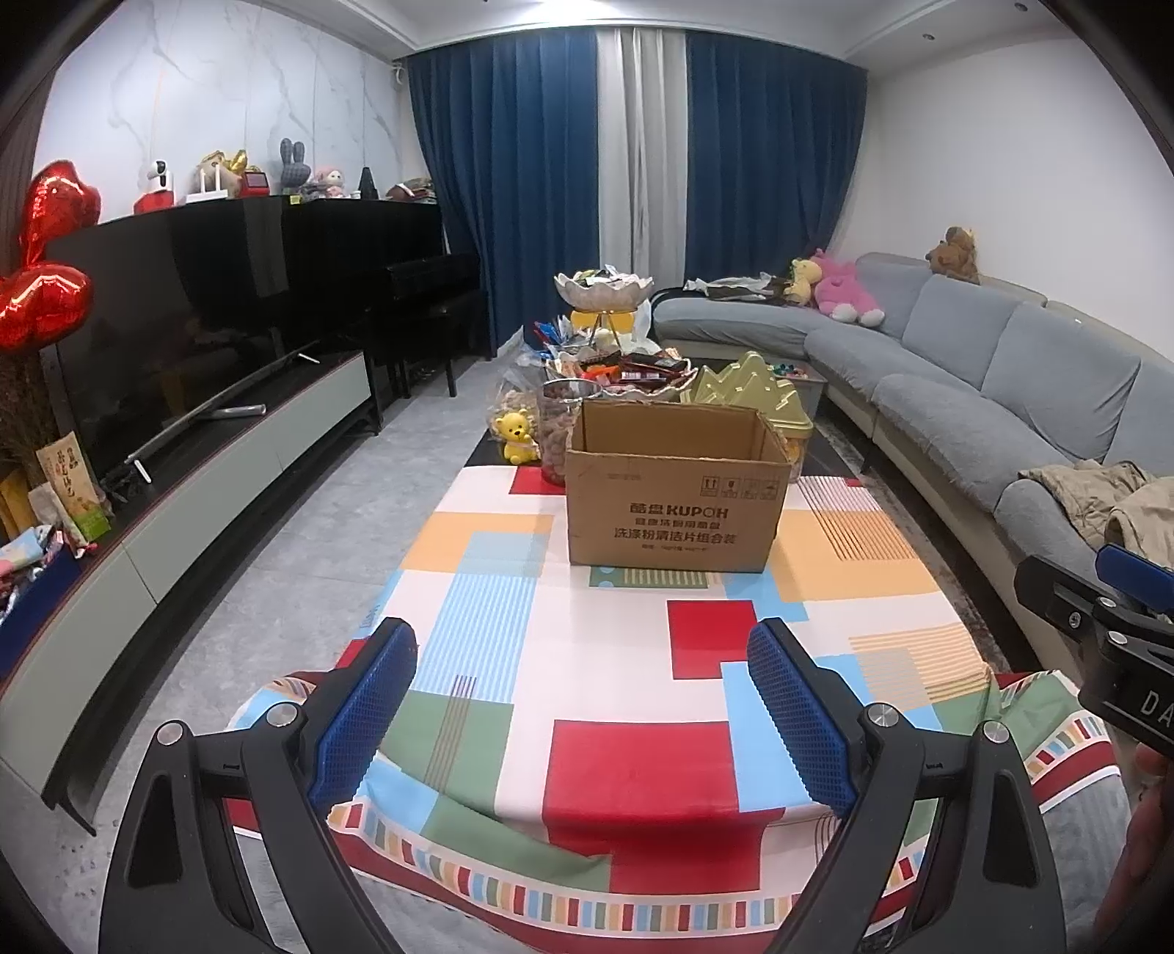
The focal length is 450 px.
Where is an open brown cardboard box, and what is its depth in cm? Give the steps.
Position in the image: (676, 489)
Edges: (566, 481), (786, 491)
Span in the image = √((786 - 566)² + (491 - 481)²) = 220 px
True span ≈ 22.8 cm
Distance = focal length · true span / span in the image = 450 · 22.8 / 220 = 46.6 cm
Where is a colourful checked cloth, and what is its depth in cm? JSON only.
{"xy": [624, 661], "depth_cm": 40.8}
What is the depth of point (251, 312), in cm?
126.8
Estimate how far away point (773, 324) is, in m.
1.93
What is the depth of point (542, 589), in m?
0.49
